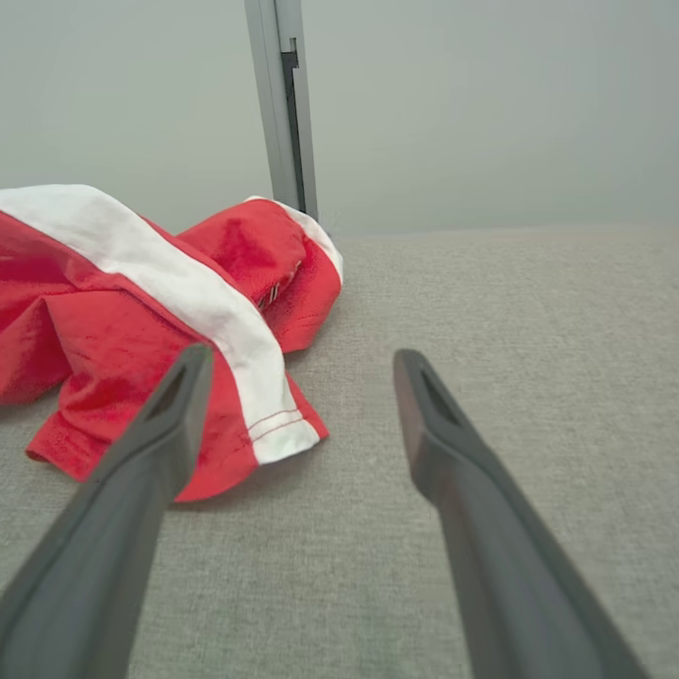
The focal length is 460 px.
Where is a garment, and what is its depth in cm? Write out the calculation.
Location: (48, 293)
Endpoints: (63, 469), (84, 185)
Span in the image = √((84 − 63)² + (469 − 185)²) = 285 px
True span ≈ 13.6 cm
Depth = focal length × true span / span in the image = 460 × 13.6 / 285 = 22.0 cm
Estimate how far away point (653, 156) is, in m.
0.590
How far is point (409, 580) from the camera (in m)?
0.159
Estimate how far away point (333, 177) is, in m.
0.668
